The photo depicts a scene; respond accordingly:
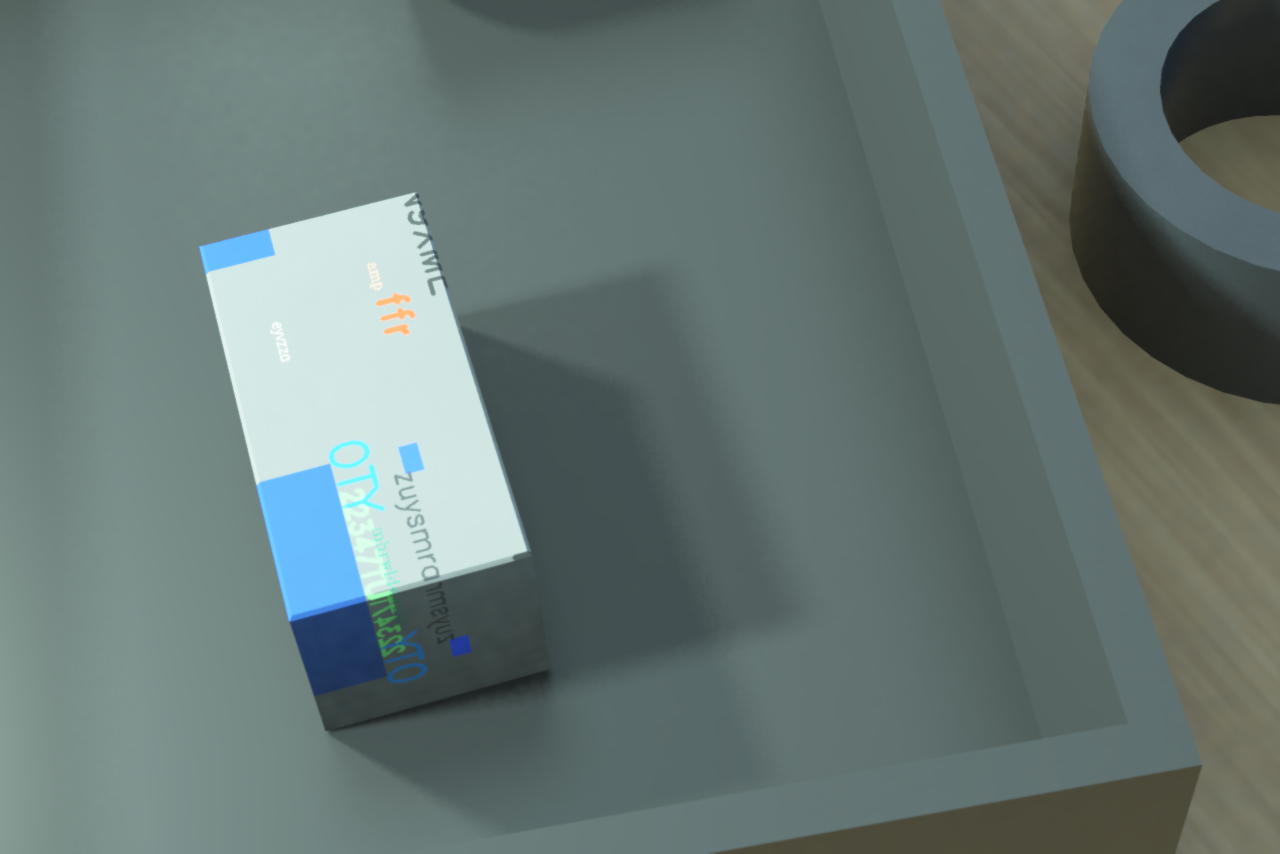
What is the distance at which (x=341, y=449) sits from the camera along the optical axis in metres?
0.51

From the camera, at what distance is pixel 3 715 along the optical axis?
53.5 centimetres

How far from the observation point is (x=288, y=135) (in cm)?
63.0

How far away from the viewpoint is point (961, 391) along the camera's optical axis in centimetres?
54.3

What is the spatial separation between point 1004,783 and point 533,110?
0.861 ft

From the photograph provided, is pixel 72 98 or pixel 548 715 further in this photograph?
pixel 72 98

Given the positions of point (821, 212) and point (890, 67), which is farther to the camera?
point (821, 212)

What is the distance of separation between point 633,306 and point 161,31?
0.16m

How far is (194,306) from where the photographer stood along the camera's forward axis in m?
0.60

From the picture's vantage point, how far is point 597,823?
17.07 inches

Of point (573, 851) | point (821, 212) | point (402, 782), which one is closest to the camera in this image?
point (573, 851)

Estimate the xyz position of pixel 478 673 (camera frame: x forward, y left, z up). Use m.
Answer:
(0.527, 0.035, -0.054)

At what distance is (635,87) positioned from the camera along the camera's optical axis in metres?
0.63

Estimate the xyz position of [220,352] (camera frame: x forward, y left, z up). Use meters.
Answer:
(0.590, 0.102, 0.018)

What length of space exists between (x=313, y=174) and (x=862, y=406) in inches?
6.20

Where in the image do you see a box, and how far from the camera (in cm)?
(375,462), 51.0 cm

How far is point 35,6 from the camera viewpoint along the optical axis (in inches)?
26.06

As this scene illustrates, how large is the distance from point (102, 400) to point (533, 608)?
0.14 meters
